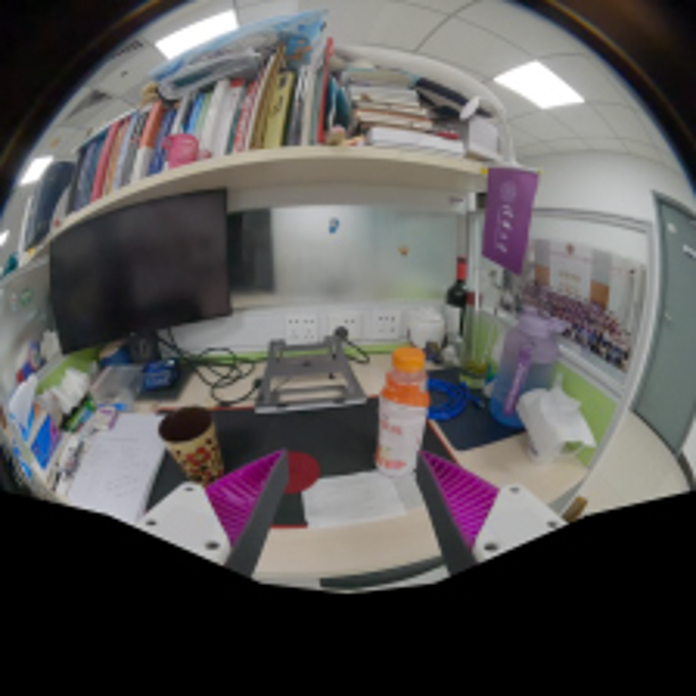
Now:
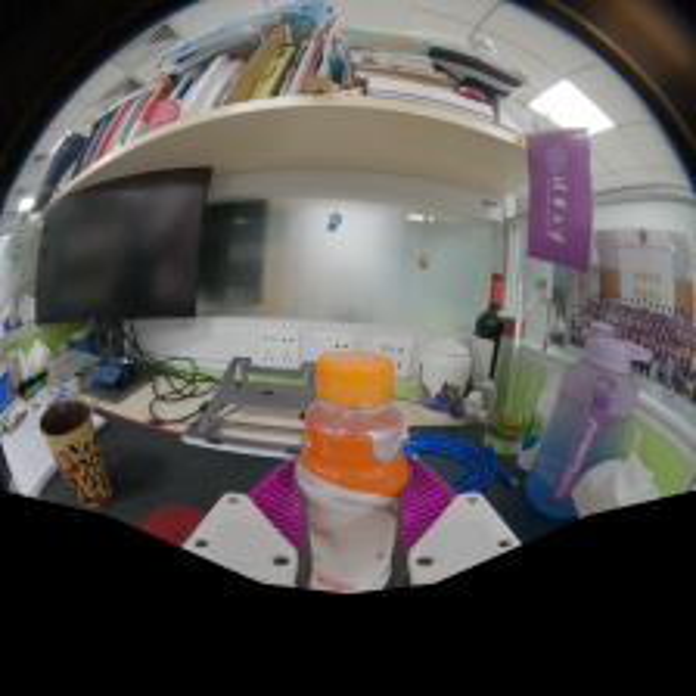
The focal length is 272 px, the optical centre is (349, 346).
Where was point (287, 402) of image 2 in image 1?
[320, 368]
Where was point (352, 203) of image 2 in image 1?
[345, 207]
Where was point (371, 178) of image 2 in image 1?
[360, 188]
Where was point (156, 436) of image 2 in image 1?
[231, 415]
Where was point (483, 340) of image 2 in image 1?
[452, 307]
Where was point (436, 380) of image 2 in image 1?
[421, 339]
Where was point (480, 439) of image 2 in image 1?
[456, 378]
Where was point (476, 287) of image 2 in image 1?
[445, 265]
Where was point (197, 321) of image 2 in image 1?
[230, 318]
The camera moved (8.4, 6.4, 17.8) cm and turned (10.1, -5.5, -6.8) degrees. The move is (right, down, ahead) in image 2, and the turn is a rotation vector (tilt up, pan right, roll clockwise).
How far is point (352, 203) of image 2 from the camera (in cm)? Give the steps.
Same point in image 1: (345, 207)
Lens distortion: too large to triangulate
Depth by eye ≈ 50.0 cm
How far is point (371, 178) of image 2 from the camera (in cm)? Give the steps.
Same point in image 1: (360, 188)
Lens distortion: too large to triangulate
Depth by eye ≈ 47.8 cm
